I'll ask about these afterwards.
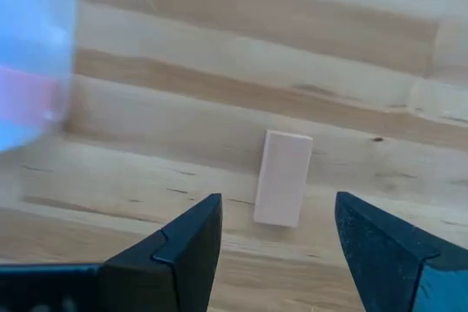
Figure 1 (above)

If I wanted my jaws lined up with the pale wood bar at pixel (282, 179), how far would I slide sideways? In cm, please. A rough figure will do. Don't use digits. one centimetre right
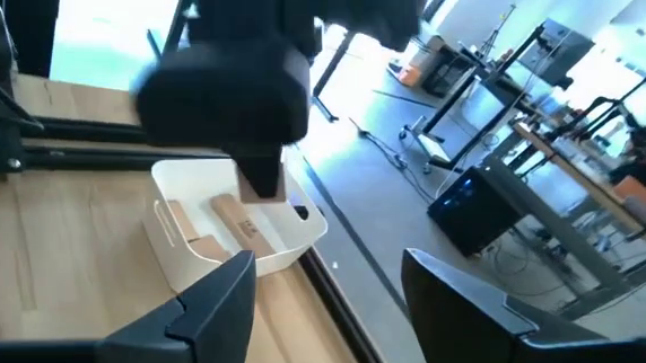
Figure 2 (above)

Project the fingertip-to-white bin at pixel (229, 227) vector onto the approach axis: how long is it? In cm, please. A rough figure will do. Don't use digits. thirty-six centimetres
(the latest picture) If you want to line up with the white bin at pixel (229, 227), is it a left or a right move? left
